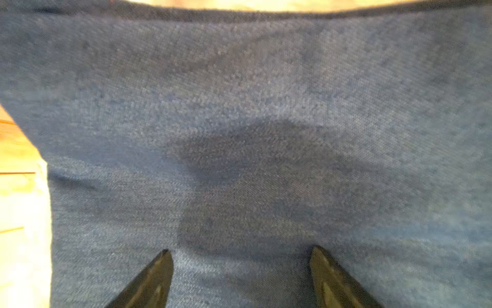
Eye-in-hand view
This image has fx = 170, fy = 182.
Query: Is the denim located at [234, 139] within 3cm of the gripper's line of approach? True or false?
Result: False
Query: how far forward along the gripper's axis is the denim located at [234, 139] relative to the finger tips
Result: About 3.1cm
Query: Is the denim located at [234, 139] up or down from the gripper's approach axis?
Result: Up
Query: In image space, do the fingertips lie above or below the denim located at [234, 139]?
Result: Below
